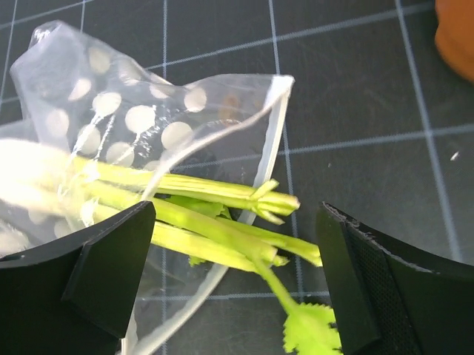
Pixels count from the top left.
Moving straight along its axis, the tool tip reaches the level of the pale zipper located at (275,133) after 10.0cm.
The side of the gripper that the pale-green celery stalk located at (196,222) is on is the left.
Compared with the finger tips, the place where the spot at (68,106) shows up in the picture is higher.
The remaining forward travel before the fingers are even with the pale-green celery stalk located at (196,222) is 2.5cm.
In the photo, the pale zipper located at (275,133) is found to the right of the gripper.
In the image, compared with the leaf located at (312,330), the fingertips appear higher.
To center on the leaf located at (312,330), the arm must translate right.
